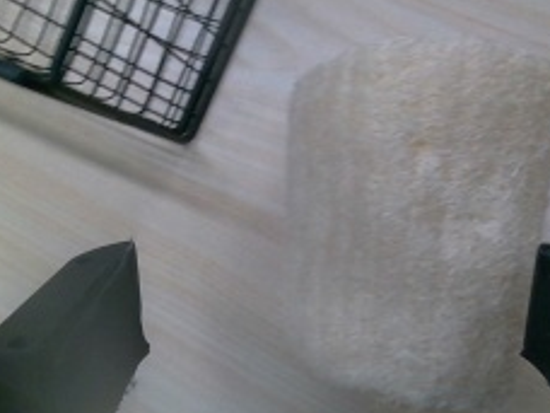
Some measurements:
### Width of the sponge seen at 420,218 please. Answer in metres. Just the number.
0.058

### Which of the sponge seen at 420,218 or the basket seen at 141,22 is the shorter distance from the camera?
sponge

